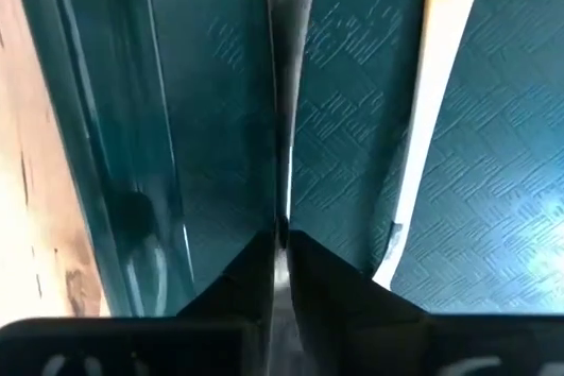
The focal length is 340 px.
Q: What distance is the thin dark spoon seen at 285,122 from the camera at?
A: About 0.098 metres
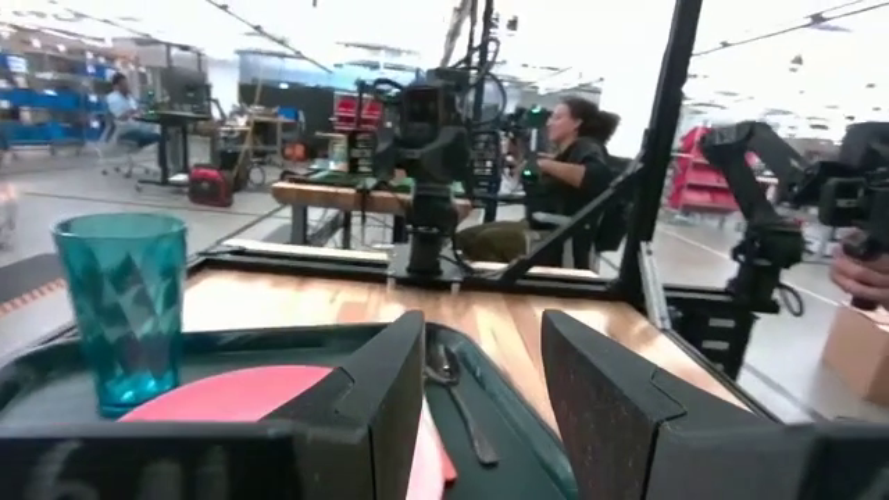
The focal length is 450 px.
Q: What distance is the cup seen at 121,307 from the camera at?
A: About 0.350 metres
